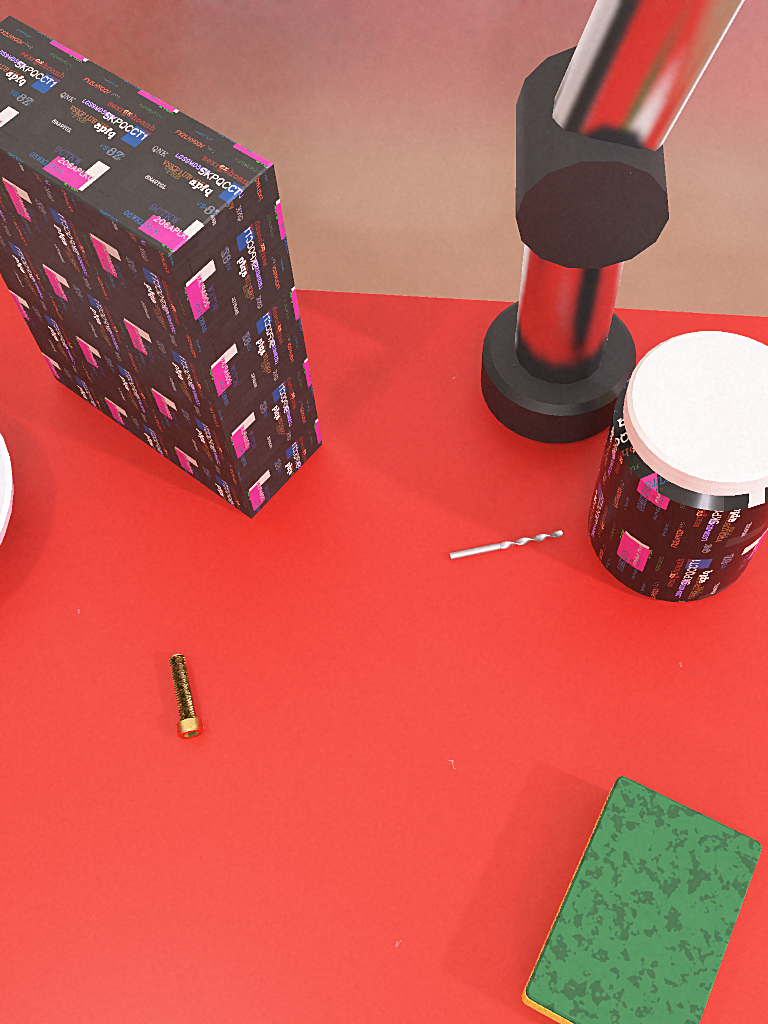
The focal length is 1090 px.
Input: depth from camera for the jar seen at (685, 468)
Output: 17.5 in
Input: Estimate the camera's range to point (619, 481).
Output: 19.1 in
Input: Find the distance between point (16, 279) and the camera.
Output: 21.2 in
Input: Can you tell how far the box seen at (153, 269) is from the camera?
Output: 16.5 in
